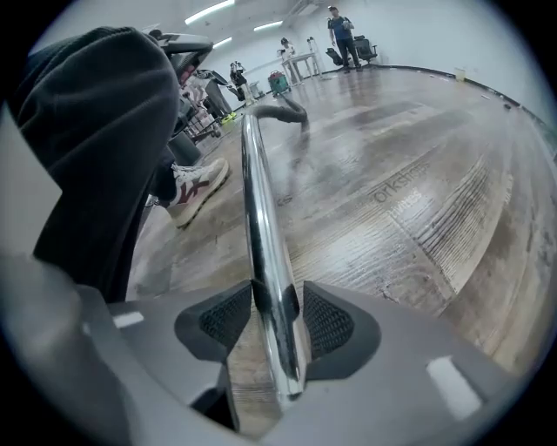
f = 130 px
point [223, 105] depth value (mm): 2315
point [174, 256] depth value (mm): 315
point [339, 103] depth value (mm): 506
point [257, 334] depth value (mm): 141
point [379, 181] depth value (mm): 194
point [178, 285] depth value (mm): 248
